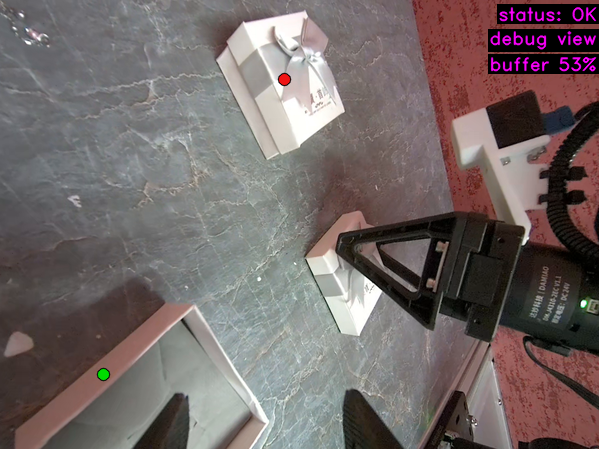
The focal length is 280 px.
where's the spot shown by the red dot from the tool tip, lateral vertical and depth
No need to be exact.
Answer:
Right: 1 centimeter, up: 10 centimeters and forward: 15 centimeters
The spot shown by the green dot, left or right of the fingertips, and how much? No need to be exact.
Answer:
Left: 7 centimeters
